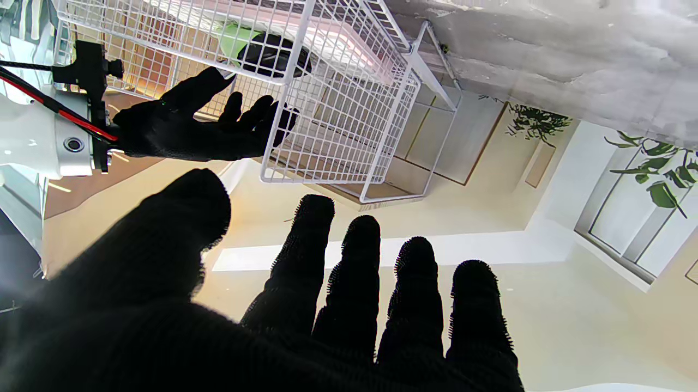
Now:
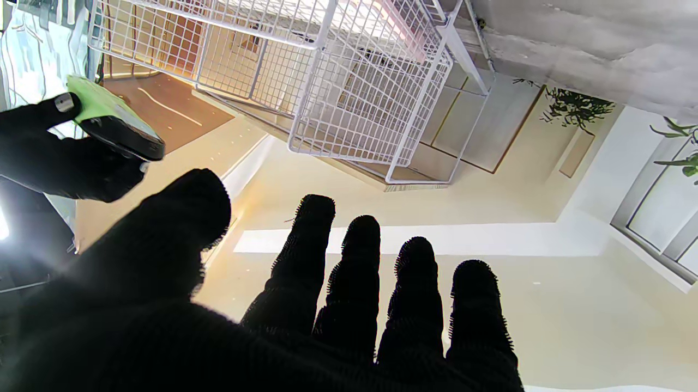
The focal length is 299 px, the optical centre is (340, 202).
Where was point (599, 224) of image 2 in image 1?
[563, 230]
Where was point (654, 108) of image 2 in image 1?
[606, 122]
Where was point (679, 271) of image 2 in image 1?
[638, 272]
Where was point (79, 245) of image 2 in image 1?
[46, 269]
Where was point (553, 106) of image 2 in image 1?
[516, 121]
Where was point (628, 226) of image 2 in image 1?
[590, 232]
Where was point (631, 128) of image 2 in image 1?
[588, 139]
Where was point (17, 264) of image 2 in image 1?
out of view
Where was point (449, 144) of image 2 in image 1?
[421, 158]
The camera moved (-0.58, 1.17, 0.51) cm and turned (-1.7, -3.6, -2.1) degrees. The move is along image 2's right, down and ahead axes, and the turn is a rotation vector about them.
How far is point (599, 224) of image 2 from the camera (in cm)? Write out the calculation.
Same point in image 1: (563, 230)
Lens distortion: small
Without the rotation = (563, 230) rotated by (1.7, 3.6, 2.1) degrees = (592, 231)
Shift in x = 592 - 599 = -7 px, too small to triangulate
Depth: about 41.8 cm
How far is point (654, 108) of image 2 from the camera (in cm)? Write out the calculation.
Same point in image 1: (606, 122)
Lens distortion: too large to triangulate
Depth: about 33.0 cm
